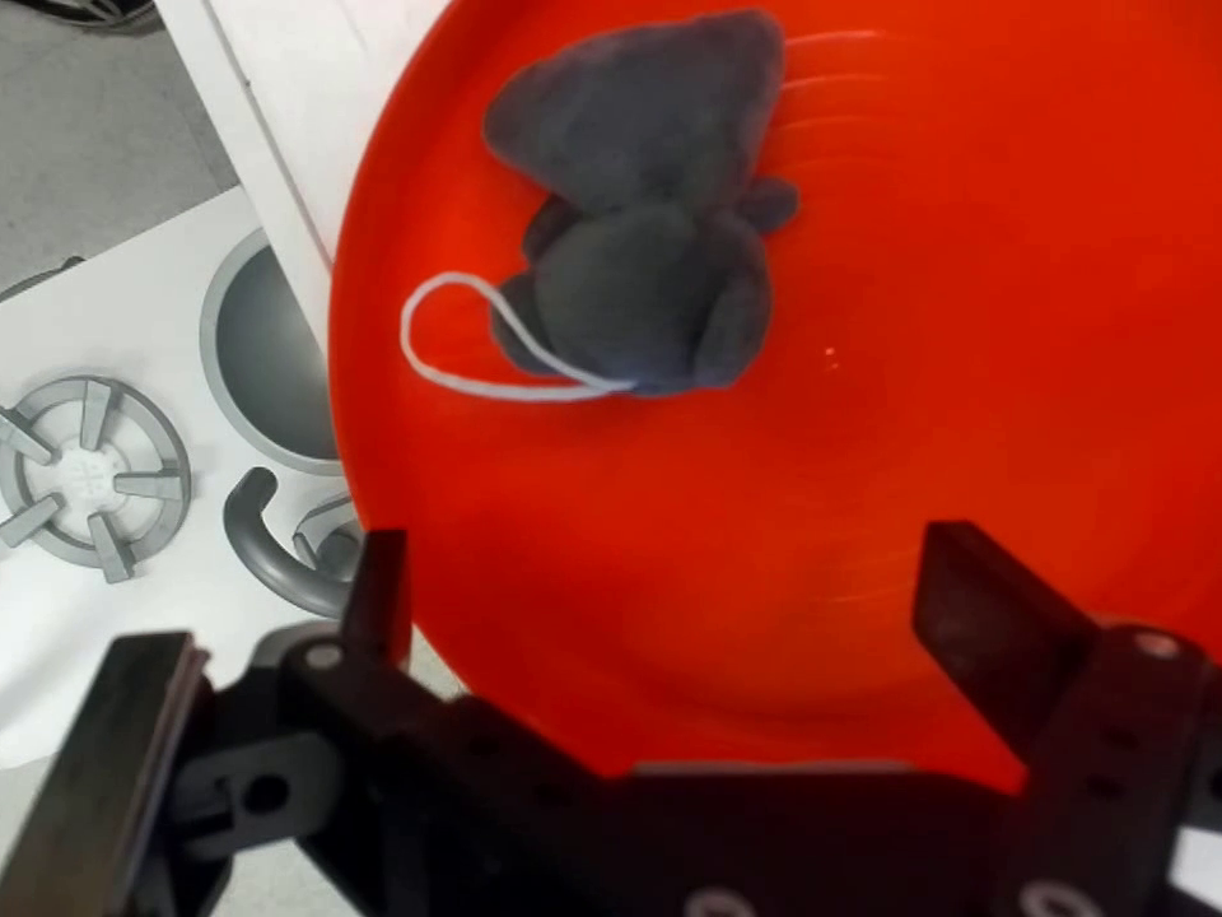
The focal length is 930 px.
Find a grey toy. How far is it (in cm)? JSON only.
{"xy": [628, 122], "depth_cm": 14.0}
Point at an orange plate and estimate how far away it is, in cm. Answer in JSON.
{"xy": [1035, 371], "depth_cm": 17.2}
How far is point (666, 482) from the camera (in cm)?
18.9
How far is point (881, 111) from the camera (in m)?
0.167
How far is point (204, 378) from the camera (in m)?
0.596
